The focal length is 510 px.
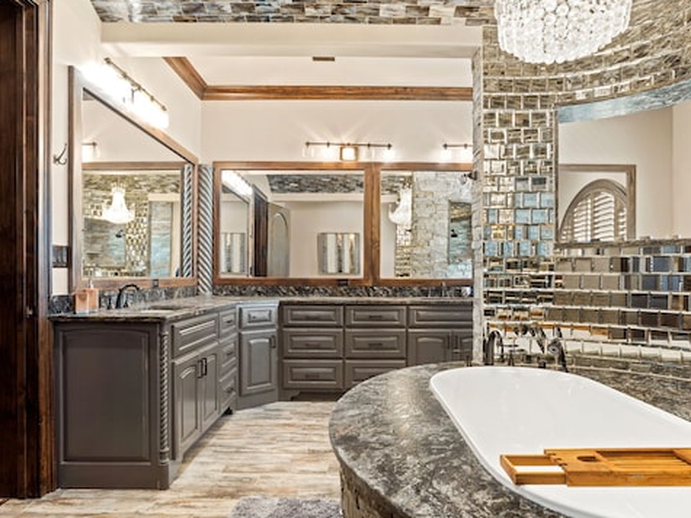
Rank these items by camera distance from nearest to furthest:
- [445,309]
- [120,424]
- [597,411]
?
[597,411] → [120,424] → [445,309]

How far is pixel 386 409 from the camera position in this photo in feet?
4.60

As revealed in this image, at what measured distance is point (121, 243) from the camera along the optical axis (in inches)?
138

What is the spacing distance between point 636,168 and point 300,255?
3.35 metres

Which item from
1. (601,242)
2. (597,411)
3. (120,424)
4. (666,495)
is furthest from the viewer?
(120,424)

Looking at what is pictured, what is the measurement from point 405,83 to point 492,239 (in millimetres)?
2526

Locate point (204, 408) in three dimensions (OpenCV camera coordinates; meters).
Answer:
(-0.91, 0.97, 3.36)

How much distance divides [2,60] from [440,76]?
339 centimetres

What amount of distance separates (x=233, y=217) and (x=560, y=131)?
3.35 metres

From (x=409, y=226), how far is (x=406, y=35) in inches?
83.5

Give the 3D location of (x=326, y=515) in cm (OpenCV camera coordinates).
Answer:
(-9, 119, 235)

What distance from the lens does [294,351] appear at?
4565mm

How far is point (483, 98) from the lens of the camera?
2917 mm

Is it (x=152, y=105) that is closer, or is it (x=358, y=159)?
(x=152, y=105)

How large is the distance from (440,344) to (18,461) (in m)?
3.12

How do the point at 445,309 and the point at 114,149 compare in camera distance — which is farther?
the point at 445,309

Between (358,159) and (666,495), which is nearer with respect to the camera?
(666,495)

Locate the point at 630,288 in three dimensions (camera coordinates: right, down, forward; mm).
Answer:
(1251, 131, 2184)

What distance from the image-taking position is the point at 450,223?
5.06m

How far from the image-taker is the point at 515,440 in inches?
76.3

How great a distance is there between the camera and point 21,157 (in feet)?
8.59

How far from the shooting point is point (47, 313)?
2.68 metres

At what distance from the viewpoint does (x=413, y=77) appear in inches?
188
